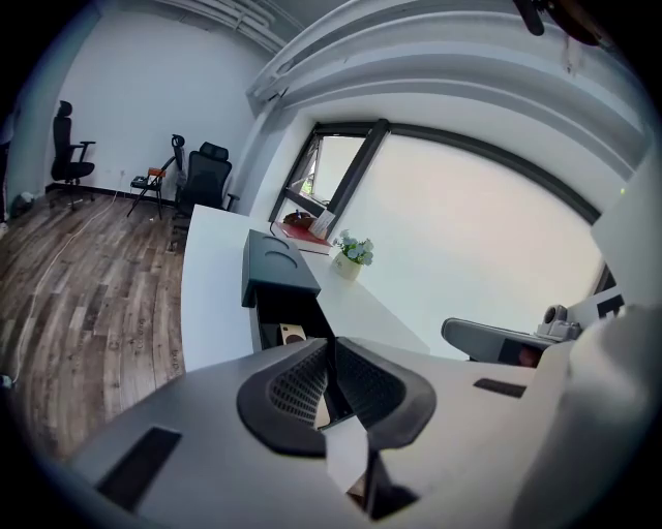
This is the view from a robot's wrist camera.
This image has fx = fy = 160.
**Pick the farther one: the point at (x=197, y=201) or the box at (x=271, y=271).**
The point at (x=197, y=201) is farther.

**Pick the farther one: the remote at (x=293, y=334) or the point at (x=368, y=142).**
The point at (x=368, y=142) is farther.

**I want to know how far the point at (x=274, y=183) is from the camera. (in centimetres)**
Somewhere near 160.9 centimetres.

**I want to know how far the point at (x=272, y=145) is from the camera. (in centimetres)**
Maybe 151.5 centimetres.

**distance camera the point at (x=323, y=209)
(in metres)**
Its depth is about 1.278 metres.

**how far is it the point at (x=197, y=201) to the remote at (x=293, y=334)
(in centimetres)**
About 194.9 centimetres apart.

